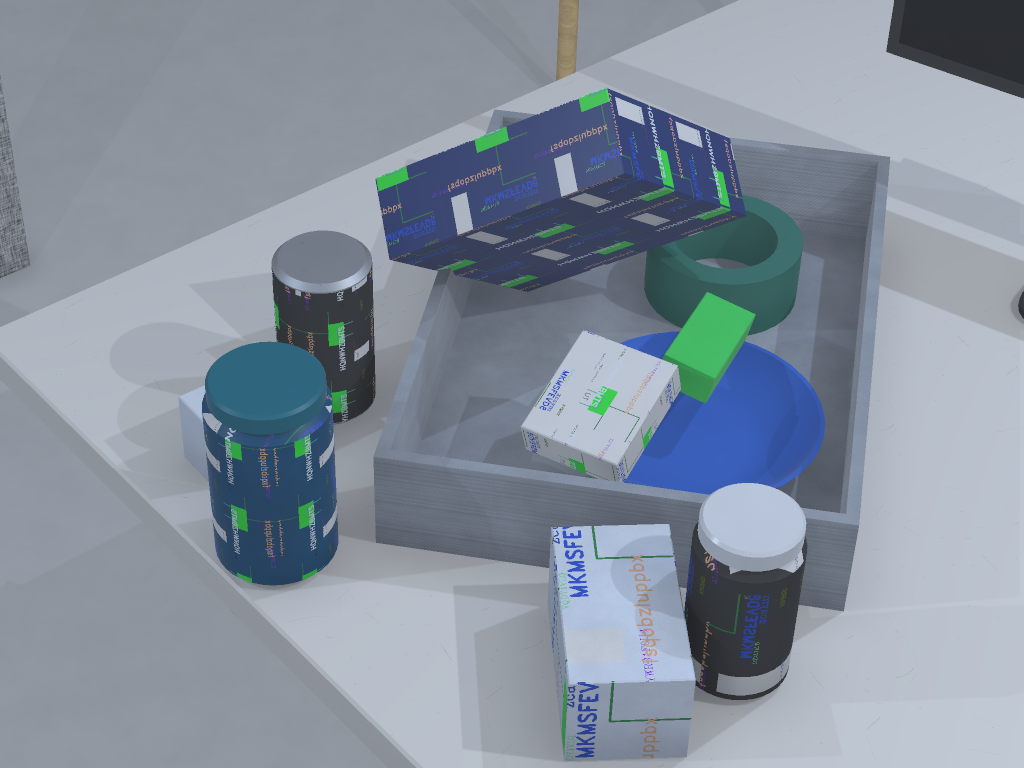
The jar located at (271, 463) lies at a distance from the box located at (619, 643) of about 0.8 ft.
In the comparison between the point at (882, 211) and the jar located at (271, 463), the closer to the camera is the jar located at (271, 463).
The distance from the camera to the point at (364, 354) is 4.7 ft.
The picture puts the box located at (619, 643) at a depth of 4.0 ft.
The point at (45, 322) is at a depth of 5.0 ft.
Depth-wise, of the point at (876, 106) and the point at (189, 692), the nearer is the point at (876, 106).
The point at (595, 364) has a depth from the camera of 4.5 ft.
